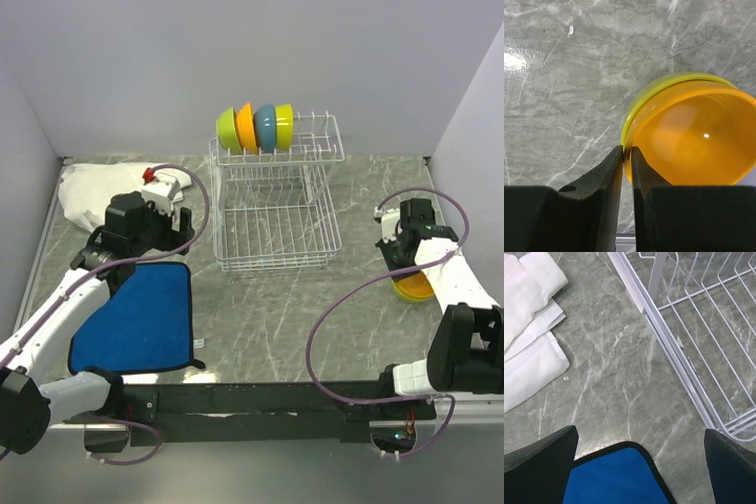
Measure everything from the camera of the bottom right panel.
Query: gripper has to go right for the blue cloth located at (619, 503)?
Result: no
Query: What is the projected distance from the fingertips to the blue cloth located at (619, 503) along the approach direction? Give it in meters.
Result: 0.021
